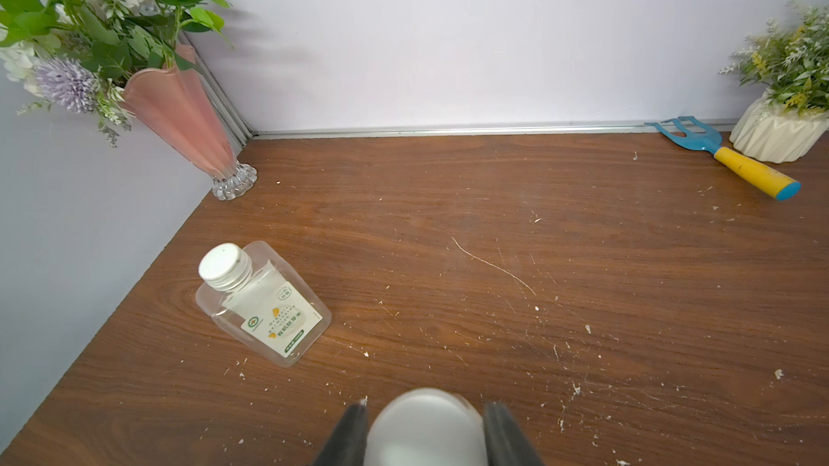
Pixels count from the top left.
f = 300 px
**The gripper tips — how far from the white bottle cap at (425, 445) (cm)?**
approx. 1.5 cm

